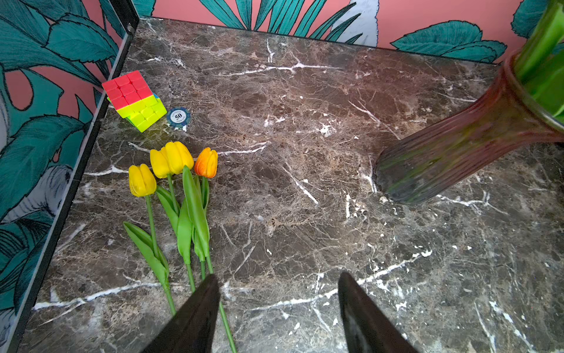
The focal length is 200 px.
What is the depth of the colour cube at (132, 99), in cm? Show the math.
Real size ~ 5.5 cm
Opposite edges: (117, 111), (148, 87)
Size in pixels = sqrt((148 - 117)**2 + (111 - 87)**2) = 39 px
Distance = focal length * real size / size in pixels = 200 * 5.5 / 39 = 28.2 cm
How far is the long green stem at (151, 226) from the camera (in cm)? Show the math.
Real size ~ 8.4 cm
Opposite edges: (147, 195), (156, 256)
Size in pixels = sqrt((156 - 147)**2 + (256 - 195)**2) = 62 px
Distance = focal length * real size / size in pixels = 200 * 8.4 / 62 = 27.1 cm
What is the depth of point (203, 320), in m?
0.077
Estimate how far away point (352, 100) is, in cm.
43.2
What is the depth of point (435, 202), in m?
0.367
